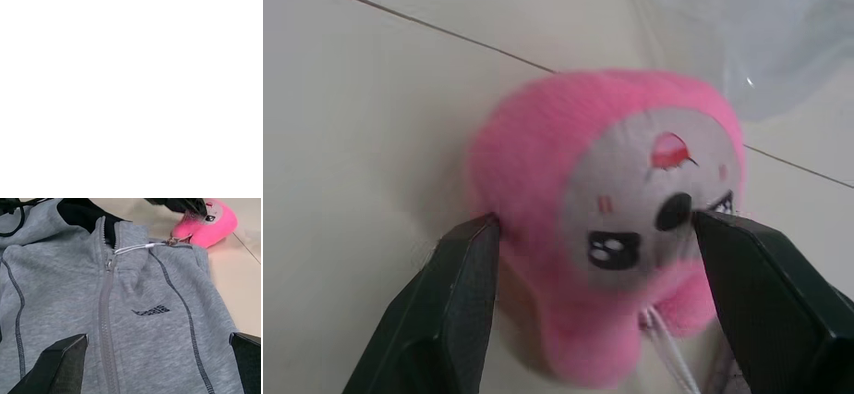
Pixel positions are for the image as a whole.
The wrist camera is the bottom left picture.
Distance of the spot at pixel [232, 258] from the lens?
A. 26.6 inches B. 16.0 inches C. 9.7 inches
B
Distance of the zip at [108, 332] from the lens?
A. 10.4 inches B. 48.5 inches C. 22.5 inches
A
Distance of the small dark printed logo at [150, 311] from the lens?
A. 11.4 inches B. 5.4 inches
A
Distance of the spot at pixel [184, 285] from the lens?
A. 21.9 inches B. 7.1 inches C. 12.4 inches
C
